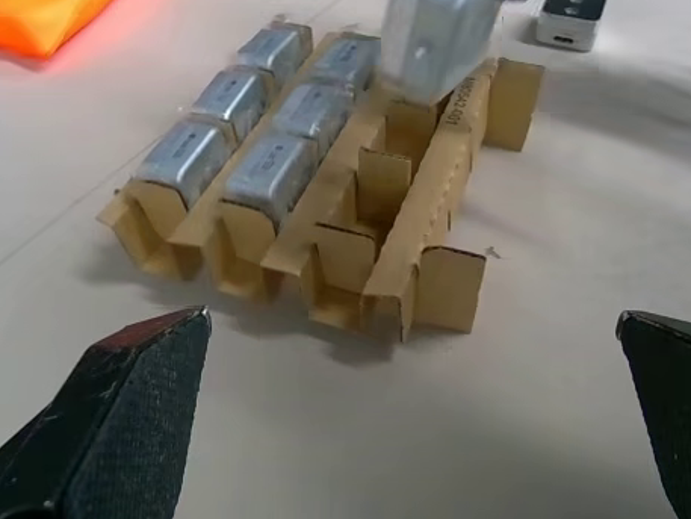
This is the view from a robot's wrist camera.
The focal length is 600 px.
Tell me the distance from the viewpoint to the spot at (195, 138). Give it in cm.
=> 27.8 centimeters
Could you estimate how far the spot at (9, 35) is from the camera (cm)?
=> 41.3 centimeters
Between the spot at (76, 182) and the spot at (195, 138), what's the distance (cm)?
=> 9.4 centimeters
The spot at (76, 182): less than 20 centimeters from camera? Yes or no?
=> No
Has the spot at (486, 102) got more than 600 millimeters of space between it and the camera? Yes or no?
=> No
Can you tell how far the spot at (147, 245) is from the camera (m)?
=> 0.282 meters
